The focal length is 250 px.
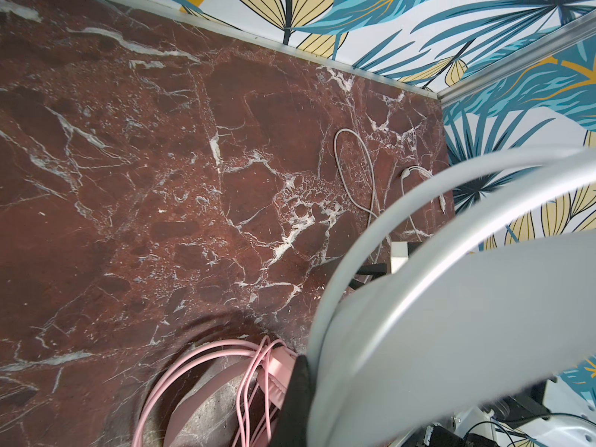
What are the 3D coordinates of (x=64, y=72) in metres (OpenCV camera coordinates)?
(-0.247, -0.150, 0.284)

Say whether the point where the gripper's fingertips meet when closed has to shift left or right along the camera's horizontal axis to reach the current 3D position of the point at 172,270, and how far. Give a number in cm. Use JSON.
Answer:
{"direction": "left", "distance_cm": 15.9}

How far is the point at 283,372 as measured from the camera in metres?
0.30

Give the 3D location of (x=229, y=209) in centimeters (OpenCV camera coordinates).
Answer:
(-9.5, -1.9, 36.1)

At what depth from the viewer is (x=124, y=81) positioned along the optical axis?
1.016 feet

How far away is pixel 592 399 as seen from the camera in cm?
52.6

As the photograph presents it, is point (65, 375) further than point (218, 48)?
No

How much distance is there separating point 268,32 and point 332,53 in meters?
0.14

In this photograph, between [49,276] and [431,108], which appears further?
[431,108]

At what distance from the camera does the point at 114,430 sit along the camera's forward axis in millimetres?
282

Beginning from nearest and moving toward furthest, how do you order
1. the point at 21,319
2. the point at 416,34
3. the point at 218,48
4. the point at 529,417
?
the point at 21,319 < the point at 529,417 < the point at 218,48 < the point at 416,34

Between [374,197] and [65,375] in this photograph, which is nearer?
[65,375]

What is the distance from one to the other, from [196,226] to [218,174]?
73 mm

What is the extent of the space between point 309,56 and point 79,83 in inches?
13.65

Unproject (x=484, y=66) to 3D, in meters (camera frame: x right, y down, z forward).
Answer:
(0.480, -0.379, 0.611)

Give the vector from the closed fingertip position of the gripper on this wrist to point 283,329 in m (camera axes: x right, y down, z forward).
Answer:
(-0.027, 0.102, 0.296)

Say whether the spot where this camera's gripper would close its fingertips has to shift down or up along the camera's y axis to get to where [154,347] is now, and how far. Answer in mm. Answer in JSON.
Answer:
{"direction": "down", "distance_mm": 85}

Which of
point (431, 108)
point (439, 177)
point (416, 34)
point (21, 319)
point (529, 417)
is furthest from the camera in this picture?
point (431, 108)

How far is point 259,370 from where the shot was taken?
338 mm

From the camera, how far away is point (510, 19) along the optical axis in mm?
463

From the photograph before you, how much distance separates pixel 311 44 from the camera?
463 millimetres

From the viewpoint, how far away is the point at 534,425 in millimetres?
274

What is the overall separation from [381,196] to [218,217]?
342 millimetres

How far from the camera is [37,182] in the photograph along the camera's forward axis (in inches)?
10.51

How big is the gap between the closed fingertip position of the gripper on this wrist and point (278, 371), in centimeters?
24.2

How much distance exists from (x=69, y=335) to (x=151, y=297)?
0.07 meters

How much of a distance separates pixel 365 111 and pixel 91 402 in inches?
23.20
